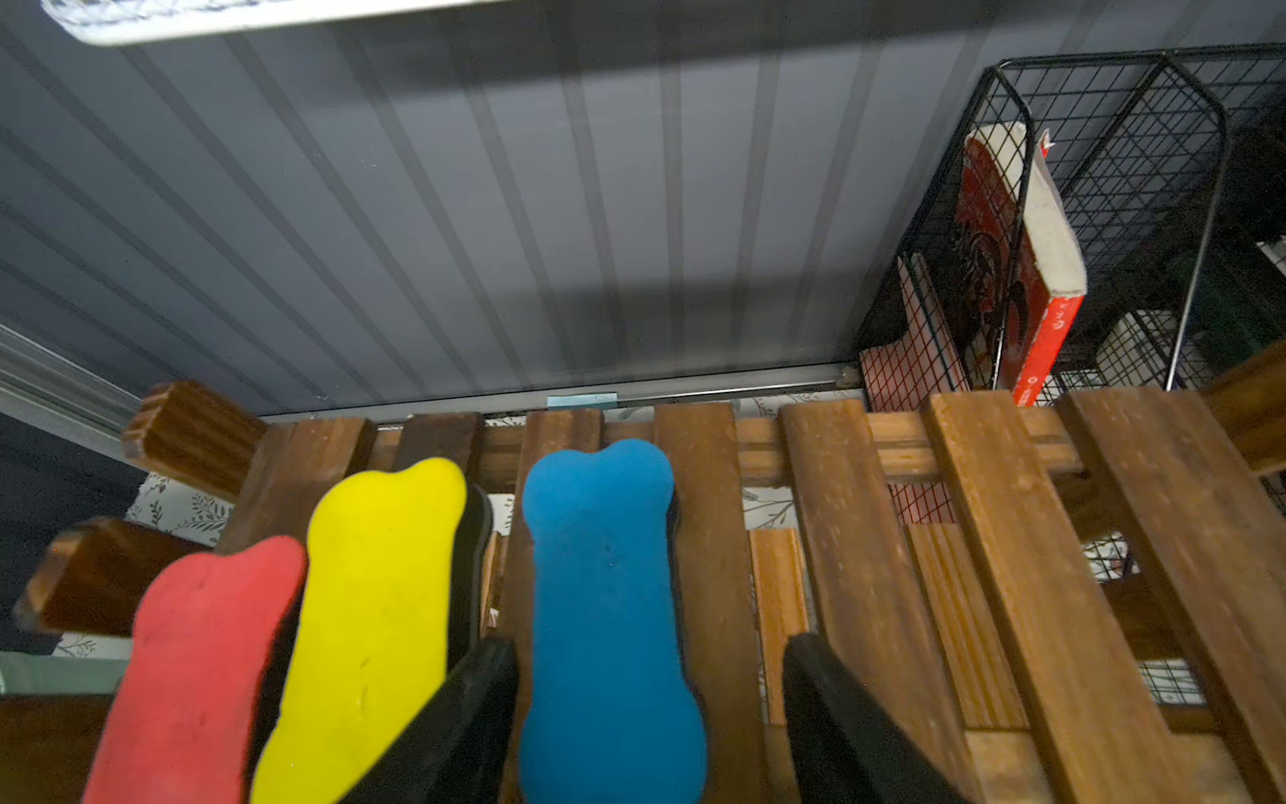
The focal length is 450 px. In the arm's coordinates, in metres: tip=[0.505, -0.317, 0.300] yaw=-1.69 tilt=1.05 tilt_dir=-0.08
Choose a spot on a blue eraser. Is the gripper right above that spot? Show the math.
Blue eraser: pixel (606, 591)
Spot straight below the gripper: (642, 656)
Gap right in the image ≈ -0.007 m
Gap up in the image ≈ 0.011 m
Image right, in the arm's axes = (cos(yaw), sin(yaw)) = (cos(-1.69), sin(-1.69)) = (-0.119, -0.993)
Image up, in the arm's axes = (-sin(yaw), cos(yaw)) = (0.993, -0.119)
Move = gap right · image right + gap up · image up = -0.007 · (-0.119, -0.993) + 0.011 · (0.993, -0.119) = (0.012, 0.006) m
Goal = tip + move = (0.505, -0.317) + (0.012, 0.006) = (0.517, -0.311) m
Distance to move = √(0.012² + 0.006²) = 0.013 m
Lined up (within 0.02 m)? 0.013 < 0.02, so yes
